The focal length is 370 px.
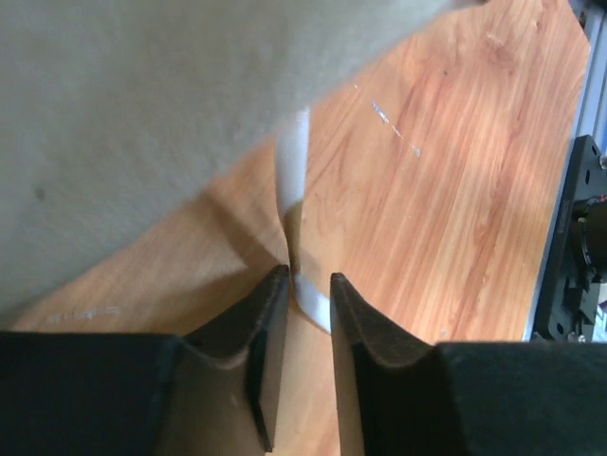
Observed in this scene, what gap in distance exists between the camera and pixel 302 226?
6.35 inches

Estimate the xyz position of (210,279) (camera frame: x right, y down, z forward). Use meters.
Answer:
(-0.037, 0.018, 0.137)

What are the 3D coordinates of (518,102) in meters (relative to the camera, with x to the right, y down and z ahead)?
(0.161, -0.100, 0.283)

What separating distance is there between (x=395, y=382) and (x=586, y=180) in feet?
1.216

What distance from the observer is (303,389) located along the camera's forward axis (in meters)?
0.153

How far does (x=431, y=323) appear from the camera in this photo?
20.0cm

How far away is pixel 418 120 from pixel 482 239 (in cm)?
8.7

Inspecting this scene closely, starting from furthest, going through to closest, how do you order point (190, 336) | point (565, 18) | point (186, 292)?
point (565, 18) → point (186, 292) → point (190, 336)

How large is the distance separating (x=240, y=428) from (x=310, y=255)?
0.098 meters

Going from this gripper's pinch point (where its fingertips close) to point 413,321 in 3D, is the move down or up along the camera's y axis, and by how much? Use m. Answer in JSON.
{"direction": "down", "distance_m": 0.028}

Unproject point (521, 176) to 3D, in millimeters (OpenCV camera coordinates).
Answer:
(157, -41, 273)

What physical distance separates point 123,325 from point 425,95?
198mm

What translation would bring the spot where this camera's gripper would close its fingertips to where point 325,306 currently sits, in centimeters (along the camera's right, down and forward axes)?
(0.8, 1.4, 1.3)

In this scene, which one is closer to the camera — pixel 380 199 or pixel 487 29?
pixel 380 199

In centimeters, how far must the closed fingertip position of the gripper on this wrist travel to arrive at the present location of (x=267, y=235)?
2.4

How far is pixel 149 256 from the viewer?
0.413ft

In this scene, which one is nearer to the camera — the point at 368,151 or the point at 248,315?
the point at 248,315

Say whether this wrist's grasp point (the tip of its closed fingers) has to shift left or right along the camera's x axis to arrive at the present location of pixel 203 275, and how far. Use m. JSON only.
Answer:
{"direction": "left", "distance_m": 0.038}

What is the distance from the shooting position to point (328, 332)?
0.533 feet

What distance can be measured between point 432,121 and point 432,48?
0.048 meters

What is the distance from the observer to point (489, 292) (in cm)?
23.4

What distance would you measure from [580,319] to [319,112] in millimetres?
265

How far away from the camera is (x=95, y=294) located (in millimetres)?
116

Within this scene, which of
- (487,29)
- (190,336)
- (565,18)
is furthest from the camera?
(565,18)

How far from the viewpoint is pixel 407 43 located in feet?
0.705

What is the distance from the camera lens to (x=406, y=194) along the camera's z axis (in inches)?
7.89

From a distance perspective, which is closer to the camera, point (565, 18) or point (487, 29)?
point (487, 29)
